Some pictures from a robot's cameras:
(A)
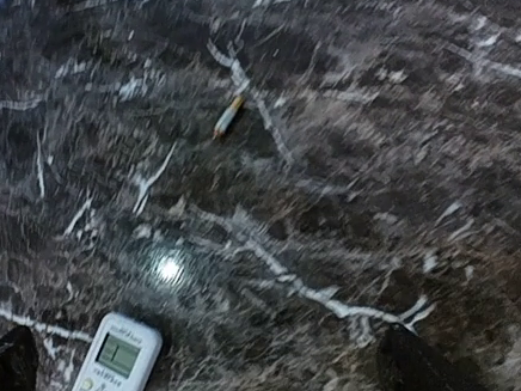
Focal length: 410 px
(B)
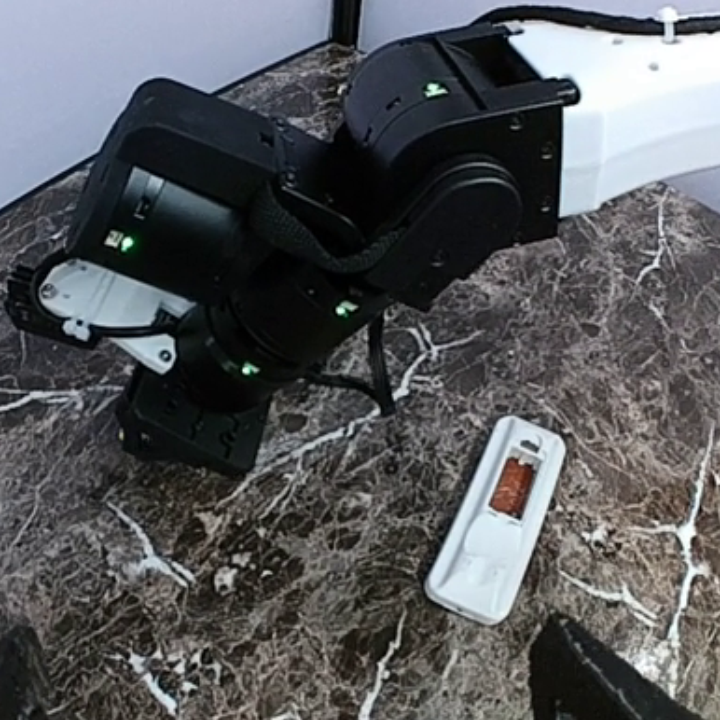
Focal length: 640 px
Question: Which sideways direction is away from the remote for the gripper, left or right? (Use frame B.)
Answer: Left

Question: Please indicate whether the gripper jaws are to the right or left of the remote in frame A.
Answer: Right

